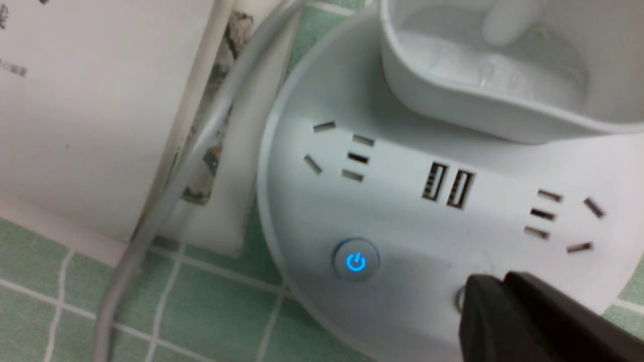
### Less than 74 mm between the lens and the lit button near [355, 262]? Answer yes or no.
no

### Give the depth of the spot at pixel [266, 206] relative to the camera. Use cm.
16.3 cm

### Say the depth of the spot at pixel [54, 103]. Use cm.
16.0 cm

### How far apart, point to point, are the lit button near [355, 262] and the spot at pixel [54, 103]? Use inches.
4.7 in

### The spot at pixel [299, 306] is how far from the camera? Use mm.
189 mm

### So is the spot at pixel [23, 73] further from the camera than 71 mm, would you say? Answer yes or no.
yes

